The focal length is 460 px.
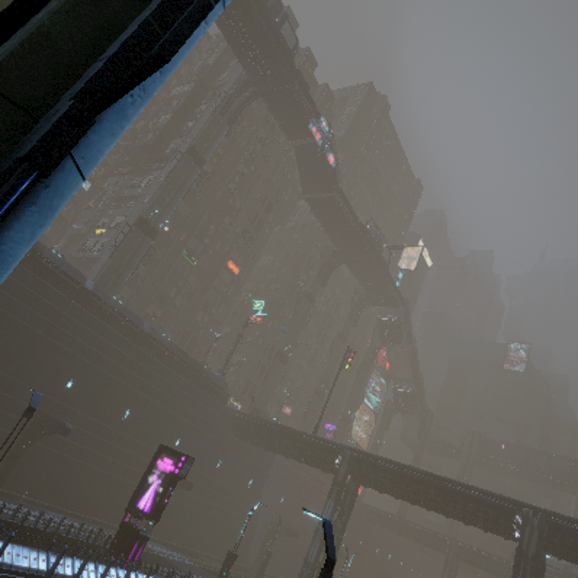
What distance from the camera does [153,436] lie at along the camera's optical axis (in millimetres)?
38266

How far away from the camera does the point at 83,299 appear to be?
1304 inches

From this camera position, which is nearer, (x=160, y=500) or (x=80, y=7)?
(x=80, y=7)

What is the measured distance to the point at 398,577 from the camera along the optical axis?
3122 inches

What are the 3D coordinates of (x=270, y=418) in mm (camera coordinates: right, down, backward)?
(-1976, 14247, -51200)

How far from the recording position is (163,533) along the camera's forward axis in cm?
3979

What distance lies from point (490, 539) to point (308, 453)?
195 ft

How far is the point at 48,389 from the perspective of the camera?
1238 inches

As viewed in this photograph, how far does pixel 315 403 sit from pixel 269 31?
45046mm

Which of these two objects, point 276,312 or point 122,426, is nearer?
point 122,426

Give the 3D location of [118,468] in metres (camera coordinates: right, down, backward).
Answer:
(-13.00, 13.65, -35.74)

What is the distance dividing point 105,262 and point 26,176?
148 ft

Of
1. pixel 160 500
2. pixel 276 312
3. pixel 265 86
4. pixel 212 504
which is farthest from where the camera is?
pixel 276 312

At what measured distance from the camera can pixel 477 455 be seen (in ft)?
253

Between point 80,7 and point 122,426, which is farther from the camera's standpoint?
point 122,426

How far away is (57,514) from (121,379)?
9603mm

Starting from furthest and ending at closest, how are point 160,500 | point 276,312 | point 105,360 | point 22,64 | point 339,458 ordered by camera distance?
point 276,312, point 339,458, point 105,360, point 160,500, point 22,64

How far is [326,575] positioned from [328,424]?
70899 mm

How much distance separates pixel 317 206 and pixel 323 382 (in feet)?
80.6

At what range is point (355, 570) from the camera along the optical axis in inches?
2628

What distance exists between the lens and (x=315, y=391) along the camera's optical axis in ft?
211

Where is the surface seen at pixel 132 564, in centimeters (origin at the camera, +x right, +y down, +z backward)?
(-668, 1177, -2010)

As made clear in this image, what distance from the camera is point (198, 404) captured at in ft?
136
